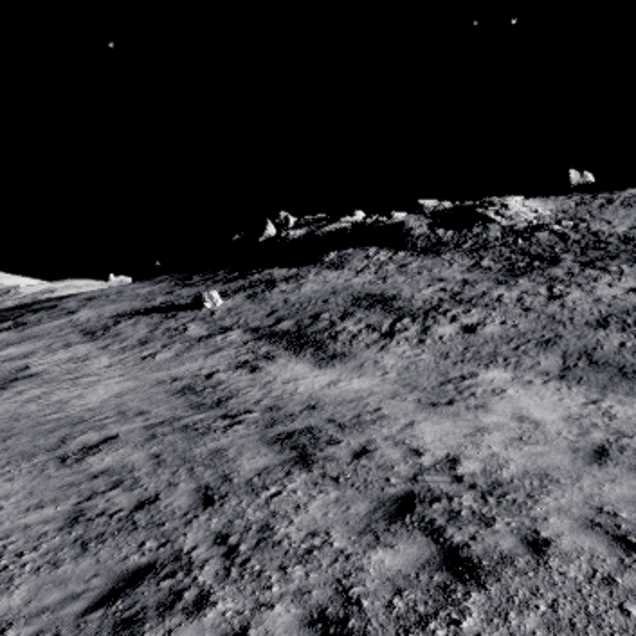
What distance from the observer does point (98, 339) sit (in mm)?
30431

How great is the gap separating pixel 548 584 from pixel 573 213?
48.5 m

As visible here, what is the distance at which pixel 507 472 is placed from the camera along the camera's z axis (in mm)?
9885

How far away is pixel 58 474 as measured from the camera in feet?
34.6

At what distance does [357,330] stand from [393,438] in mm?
13159

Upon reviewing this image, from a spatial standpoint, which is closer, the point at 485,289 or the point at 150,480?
the point at 150,480

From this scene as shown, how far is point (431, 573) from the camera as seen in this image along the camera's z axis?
6.78 meters

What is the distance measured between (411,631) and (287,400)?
990 cm

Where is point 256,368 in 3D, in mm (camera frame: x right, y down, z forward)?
(-2235, 1857, 20248)

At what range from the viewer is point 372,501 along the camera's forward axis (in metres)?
8.80

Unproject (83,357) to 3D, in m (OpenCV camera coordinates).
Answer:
(-10.85, 1.89, 25.53)

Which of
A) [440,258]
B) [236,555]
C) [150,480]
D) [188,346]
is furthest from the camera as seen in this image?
[440,258]

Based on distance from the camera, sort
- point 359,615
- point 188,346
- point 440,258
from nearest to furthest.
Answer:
point 359,615
point 188,346
point 440,258

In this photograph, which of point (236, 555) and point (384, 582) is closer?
point (384, 582)

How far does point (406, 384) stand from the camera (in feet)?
54.8

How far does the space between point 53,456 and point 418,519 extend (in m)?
7.86

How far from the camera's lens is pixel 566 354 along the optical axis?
1847 centimetres

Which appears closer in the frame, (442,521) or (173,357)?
(442,521)

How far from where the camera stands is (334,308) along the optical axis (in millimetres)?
30213

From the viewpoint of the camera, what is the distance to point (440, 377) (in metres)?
17.2

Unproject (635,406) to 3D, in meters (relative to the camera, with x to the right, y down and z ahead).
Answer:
(7.15, 2.09, 13.88)

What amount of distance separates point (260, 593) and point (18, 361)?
2356cm

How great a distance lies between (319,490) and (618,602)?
4.36 m
